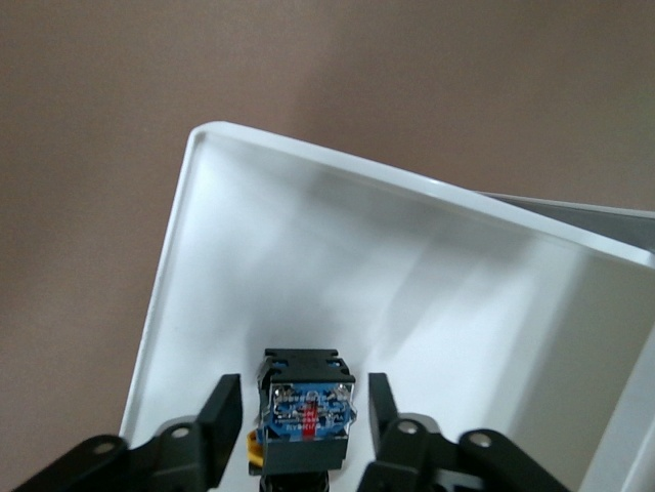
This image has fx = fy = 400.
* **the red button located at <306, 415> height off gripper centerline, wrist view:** Down: 9 mm.
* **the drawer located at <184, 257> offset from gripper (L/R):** Left: 52 mm.
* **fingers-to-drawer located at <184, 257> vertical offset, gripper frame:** Up: 54 mm.
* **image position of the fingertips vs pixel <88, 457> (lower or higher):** Higher.
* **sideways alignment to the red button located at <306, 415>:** Right: 1 mm.
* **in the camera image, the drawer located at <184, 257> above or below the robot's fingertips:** Above.
